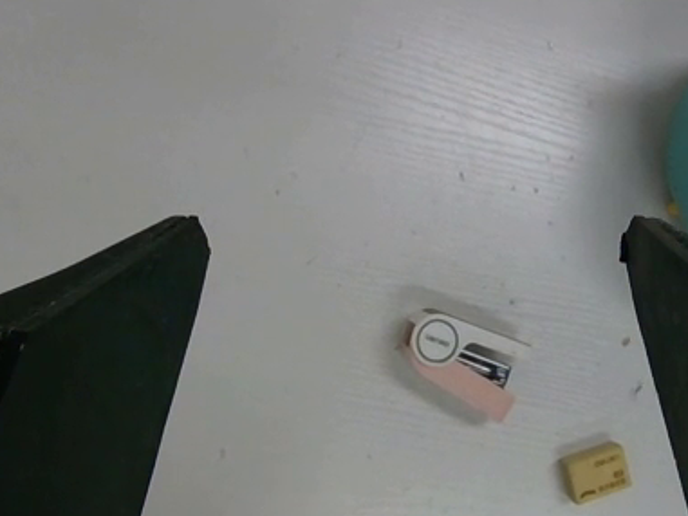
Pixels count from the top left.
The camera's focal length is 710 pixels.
camera depth of the tiny tan block at (595, 471) = 0.371 m
object width the tiny tan block at (595, 471) = 0.034 m
